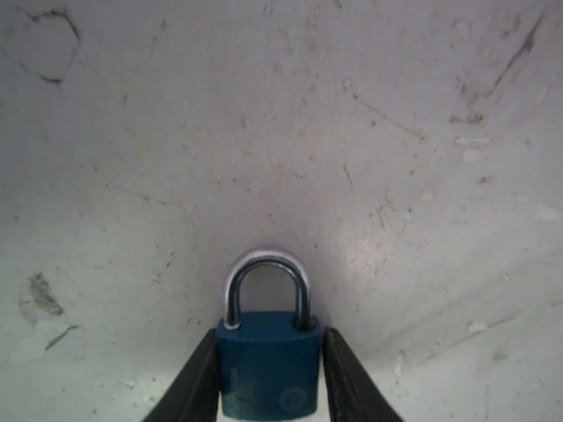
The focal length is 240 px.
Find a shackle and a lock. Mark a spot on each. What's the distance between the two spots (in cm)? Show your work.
Shackle: at (261, 257), depth ≈ 8.5 cm
Lock: at (268, 345), depth ≈ 8.0 cm
Gap in the image plane ≈ 2.7 cm
Depth gap = 8.5 − 8.0 = 0.5 cm
Total distance = √(gap in the image plane² + depth gap²) = √(2.7² + 0.5²) = 2.7 cm
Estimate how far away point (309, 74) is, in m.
0.074
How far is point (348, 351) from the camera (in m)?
0.078
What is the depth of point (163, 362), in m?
0.101
